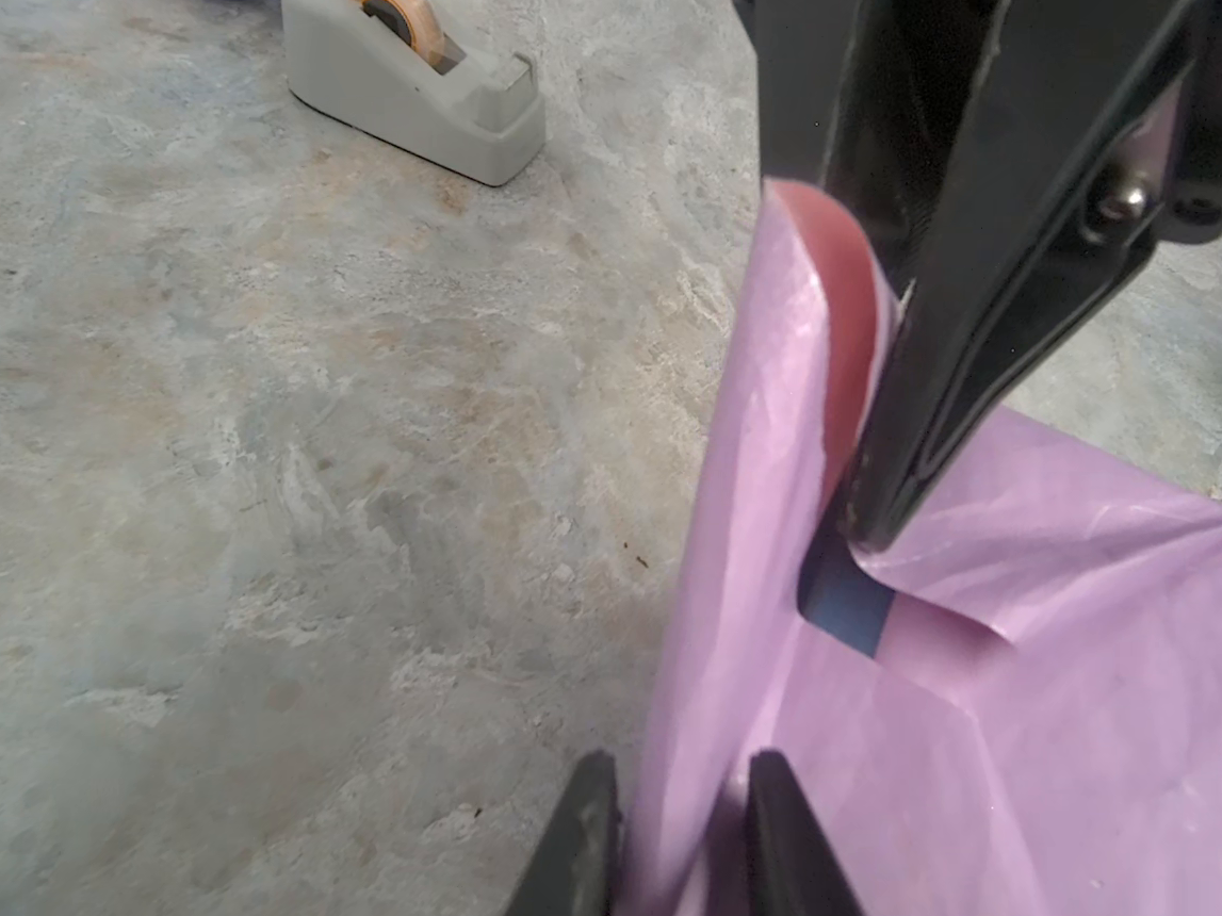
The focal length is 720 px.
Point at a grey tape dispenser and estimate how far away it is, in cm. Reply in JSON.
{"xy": [412, 76], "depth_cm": 32.4}
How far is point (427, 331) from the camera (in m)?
0.29
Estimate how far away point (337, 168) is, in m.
0.33
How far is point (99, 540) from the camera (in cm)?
21.8
